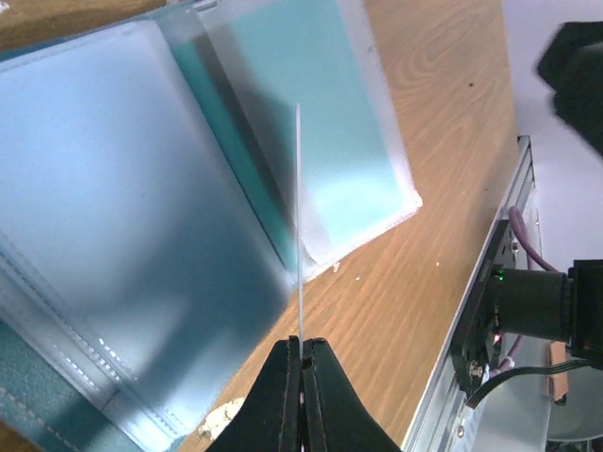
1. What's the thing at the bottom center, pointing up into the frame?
A dark gripper with a thin tip
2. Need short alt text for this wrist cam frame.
Gripper above an open blue wallet-like item
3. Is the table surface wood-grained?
Yes, the table has a brown wood-grain surface.
4. Distance of the metal rail at pixel 437,389 relative to the surface at 220,272 (millimetres)? No need to be exact.
239 millimeters.
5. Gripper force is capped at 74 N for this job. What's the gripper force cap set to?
74 N
